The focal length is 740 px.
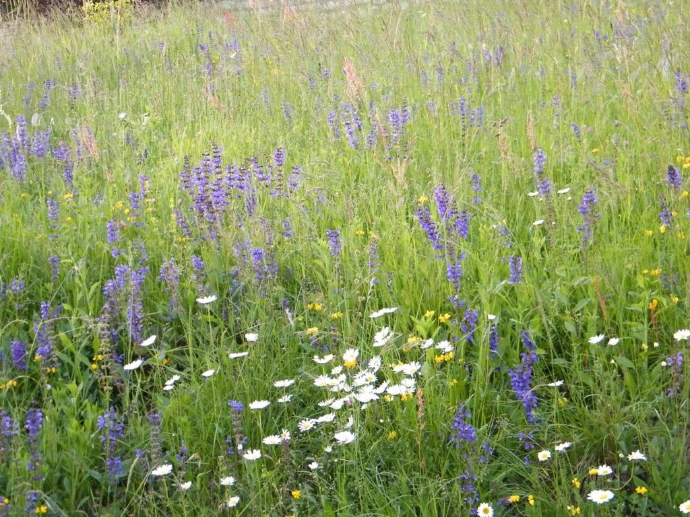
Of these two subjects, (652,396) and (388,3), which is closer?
(652,396)

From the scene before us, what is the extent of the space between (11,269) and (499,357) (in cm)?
211

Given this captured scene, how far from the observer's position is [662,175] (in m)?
3.22

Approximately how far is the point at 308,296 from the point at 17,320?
3.32 ft

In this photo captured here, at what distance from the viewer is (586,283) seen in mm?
2572

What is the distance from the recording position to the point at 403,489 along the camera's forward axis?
1.97 m

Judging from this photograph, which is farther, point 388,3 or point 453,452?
point 388,3

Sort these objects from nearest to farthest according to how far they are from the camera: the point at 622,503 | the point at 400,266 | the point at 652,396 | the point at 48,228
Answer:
1. the point at 622,503
2. the point at 652,396
3. the point at 400,266
4. the point at 48,228

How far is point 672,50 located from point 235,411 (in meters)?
3.58

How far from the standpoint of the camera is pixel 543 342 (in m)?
2.50

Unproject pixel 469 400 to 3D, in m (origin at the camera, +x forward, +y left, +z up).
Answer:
(2.20, -0.37, -0.42)

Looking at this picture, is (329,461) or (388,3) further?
(388,3)

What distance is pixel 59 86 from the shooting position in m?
5.86

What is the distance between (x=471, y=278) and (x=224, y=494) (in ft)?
3.98

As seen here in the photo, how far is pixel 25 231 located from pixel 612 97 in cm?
309

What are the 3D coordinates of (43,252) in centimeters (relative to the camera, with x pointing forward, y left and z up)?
(325, 132, 3)

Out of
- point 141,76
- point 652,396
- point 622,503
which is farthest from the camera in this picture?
point 141,76

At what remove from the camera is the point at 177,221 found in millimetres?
3379

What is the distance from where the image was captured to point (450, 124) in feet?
13.7

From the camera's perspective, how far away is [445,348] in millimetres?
2340

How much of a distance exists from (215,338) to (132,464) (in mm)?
722

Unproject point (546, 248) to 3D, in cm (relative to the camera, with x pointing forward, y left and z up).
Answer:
(300, -82, 4)

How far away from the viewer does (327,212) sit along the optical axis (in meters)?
3.50
